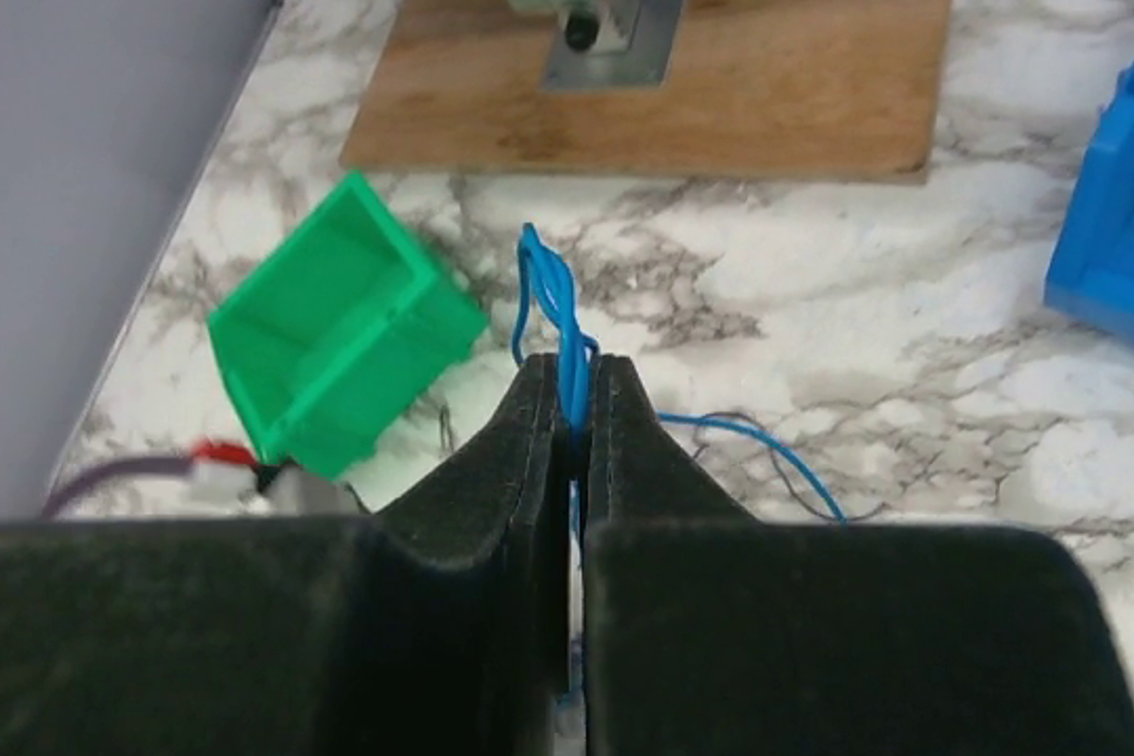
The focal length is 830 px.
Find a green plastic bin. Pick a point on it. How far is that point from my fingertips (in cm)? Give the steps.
Where the fingertips would meet: pixel (584, 376), depth: about 14.9 cm
Green plastic bin: pixel (334, 284), depth: about 56.5 cm
Ahead = object depth - fingertip depth = 56.5 - 14.9 = 41.6 cm
Right of the fingertips: about -18.9 cm
Down from the fingertips: about -0.8 cm
Distance = sqrt(ahead^2 + right^2 + down^2) = sqrt(41.6^2 + (-18.9)^2 + (-0.8)^2) = 45.7 cm
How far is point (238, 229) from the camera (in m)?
0.69
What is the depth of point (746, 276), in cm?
47.3
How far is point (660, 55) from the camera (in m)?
0.55
